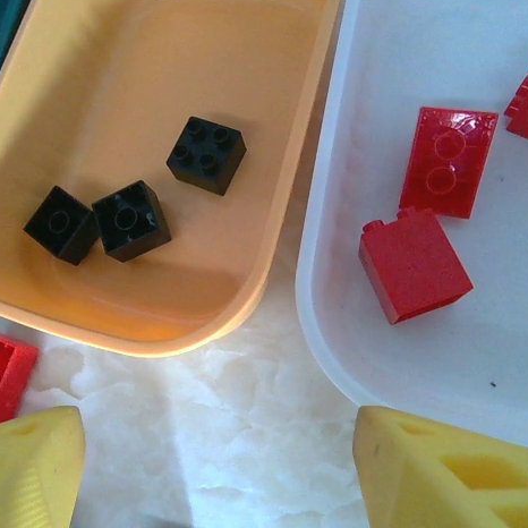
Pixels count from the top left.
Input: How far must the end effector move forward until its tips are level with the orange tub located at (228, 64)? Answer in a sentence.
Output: Along the gripper's pointing direction, the orange tub located at (228, 64) lies ahead of the fingertips by 9.0 inches.
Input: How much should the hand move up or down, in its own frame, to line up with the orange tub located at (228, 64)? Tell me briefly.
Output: You'd move 2.5 inches up.
